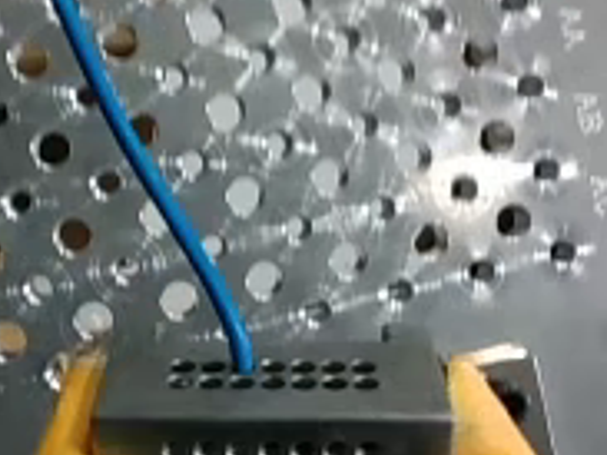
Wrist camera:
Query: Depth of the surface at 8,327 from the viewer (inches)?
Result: 8.7 inches.
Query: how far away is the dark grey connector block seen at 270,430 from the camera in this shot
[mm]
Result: 111 millimetres.
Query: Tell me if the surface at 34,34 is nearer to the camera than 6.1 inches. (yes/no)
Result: No.
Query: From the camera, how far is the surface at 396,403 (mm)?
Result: 113 millimetres.
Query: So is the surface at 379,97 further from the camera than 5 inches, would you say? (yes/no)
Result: Yes.
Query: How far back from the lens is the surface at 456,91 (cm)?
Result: 23.3 centimetres.
